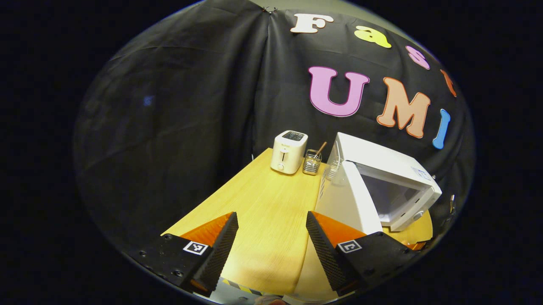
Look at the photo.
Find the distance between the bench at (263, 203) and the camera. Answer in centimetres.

about 41.7 centimetres

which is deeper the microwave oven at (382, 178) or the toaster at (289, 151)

the toaster

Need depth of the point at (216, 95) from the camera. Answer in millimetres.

about 521 millimetres

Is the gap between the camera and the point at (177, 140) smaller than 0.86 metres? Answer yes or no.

yes

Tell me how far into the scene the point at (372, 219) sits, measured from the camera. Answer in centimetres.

about 10.9 centimetres

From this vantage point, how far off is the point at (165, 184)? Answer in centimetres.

about 41.2 centimetres

